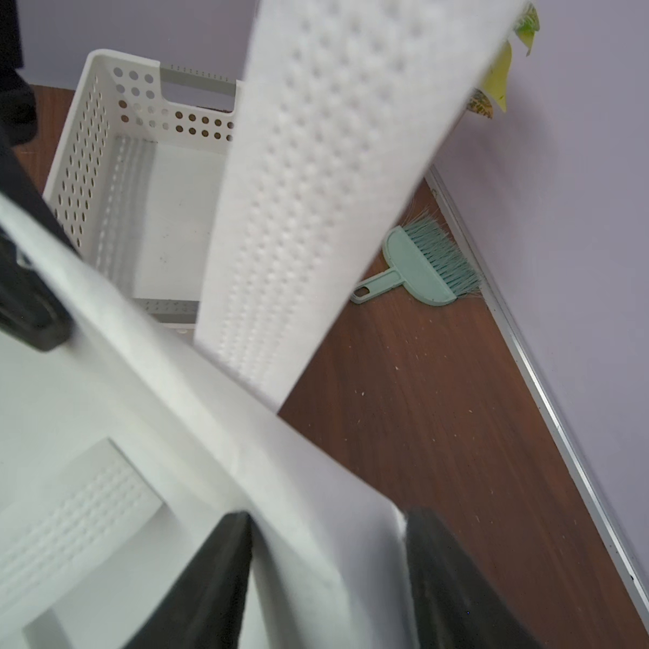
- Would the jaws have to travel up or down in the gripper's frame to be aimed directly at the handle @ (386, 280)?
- Down
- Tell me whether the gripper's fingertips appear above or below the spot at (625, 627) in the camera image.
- Above
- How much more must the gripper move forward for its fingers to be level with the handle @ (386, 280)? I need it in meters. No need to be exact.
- 0.38 m
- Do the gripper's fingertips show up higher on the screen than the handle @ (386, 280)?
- No
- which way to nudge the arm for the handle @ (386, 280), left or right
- Right
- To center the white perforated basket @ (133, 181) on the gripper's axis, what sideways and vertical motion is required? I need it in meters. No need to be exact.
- Left by 0.21 m / up by 0.04 m
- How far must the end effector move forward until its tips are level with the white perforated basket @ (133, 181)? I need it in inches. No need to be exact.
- 15 in
